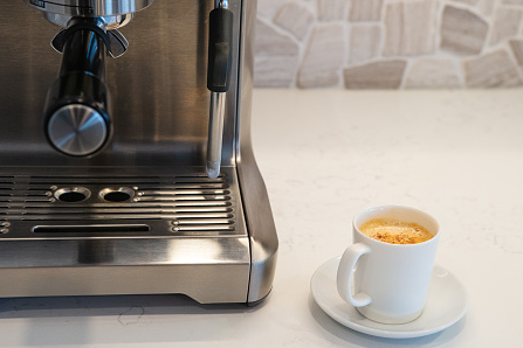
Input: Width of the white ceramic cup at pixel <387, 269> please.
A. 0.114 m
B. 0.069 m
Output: B. 0.069 m
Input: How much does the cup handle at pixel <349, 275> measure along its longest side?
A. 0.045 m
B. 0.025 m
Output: A. 0.045 m
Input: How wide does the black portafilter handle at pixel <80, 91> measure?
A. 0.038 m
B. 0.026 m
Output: A. 0.038 m
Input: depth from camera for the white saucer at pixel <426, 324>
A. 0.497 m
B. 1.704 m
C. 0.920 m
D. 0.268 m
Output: C. 0.920 m
